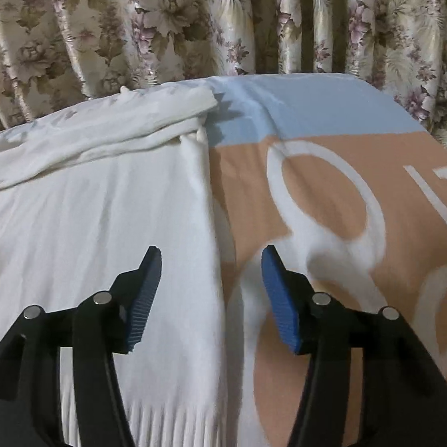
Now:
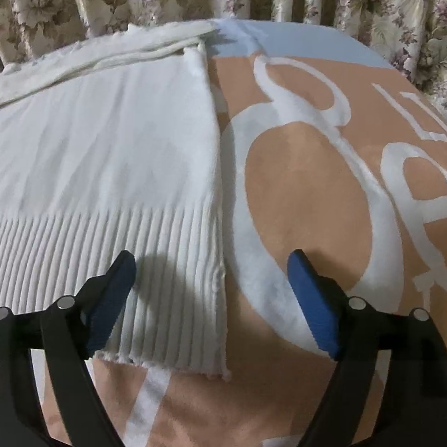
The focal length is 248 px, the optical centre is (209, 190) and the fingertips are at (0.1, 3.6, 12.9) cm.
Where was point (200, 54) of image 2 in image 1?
[200, 147]
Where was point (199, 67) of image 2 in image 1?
[199, 176]
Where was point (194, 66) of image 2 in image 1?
[193, 173]
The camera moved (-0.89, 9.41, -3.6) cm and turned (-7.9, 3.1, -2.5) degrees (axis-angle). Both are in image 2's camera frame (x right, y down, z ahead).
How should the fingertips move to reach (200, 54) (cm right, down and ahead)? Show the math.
Same point in image 1: (200, 147)
Lens distortion: too large to triangulate
Depth by eye: about 27.5 cm
Right of the camera: about -1.1 cm
Down from the camera: about -17.0 cm
Offset = (right, down, depth) - fingertips = (-1.1, -17.0, 27.5) - (0.1, 3.6, 12.9) = (-1.2, -20.6, 14.6) cm
Would the fingertips close on that exact spot? no
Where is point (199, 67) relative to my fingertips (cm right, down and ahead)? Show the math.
Same point in image 1: (199, 176)
Lens distortion: too large to triangulate
Depth by eye: about 24.9 cm
Right of the camera: about -1.0 cm
Down from the camera: about -13.6 cm
Offset = (right, down, depth) - fingertips = (-1.0, -13.6, 24.9) - (0.1, 3.6, 12.9) = (-1.1, -17.2, 12.0) cm
Would the fingertips close on that exact spot? no
